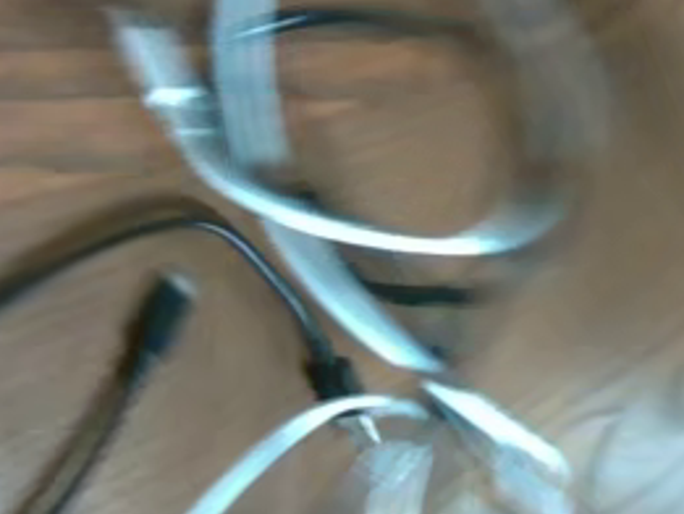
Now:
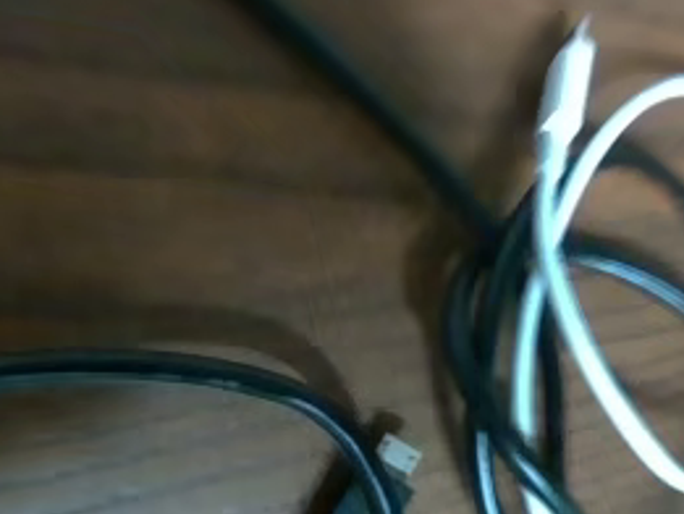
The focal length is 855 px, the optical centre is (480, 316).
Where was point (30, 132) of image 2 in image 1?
[59, 87]
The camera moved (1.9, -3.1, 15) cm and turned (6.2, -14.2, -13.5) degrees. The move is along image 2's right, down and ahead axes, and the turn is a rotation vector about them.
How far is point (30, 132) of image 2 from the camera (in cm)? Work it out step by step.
Same point in image 1: (59, 87)
Lens distortion: small
With the camera's turn undone = (59, 87) rotated by (-6.2, 14.2, 13.5) degrees = (350, 138)
Disparity in x = 350 - 30 = 320 px
Pixels from centre = 350 - 480 = -130 px
Depth = (focal length * move right - pixels from centre * move ahead) / disparity = (855 * 1.9 - (-130) * 15) / 320 = (1624.5 - (-1950)) / 320 = 3574.5 / 320 = 11.2 cm
